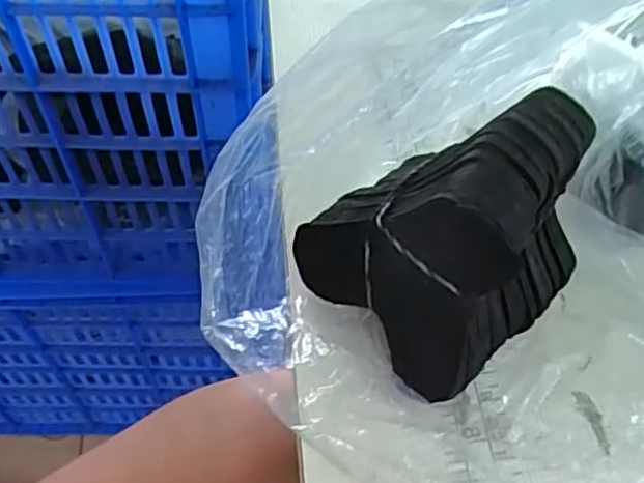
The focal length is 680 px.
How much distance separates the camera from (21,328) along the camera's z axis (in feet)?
2.413

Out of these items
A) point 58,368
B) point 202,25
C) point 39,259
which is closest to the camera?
point 202,25

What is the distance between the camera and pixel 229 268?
0.219 meters

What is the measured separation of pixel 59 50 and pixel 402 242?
0.346 meters

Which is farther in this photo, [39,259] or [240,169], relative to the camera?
[39,259]

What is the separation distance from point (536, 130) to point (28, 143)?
16.96 inches

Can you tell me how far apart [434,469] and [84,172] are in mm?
426

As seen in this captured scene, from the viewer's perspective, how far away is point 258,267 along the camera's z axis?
0.227 meters

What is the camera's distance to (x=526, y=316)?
0.225 m

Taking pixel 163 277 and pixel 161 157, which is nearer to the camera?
pixel 161 157

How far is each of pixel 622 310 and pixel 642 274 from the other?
14mm

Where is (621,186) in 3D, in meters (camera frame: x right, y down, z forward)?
(0.103, -0.019, 0.236)

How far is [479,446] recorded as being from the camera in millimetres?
218

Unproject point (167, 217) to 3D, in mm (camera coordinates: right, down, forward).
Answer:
(-139, -22, 616)

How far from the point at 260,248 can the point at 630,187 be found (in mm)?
127

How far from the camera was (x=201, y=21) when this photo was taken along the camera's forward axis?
0.425 metres

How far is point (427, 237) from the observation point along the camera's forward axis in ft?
0.633

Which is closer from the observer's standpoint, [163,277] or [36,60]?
[36,60]

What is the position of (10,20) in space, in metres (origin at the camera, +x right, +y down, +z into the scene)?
(-0.193, -0.137, 0.424)

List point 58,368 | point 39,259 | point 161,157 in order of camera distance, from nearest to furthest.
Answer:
point 161,157
point 39,259
point 58,368

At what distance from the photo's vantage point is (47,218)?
2.077 ft

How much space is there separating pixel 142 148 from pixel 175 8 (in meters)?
0.135

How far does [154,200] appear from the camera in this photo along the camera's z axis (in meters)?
0.569
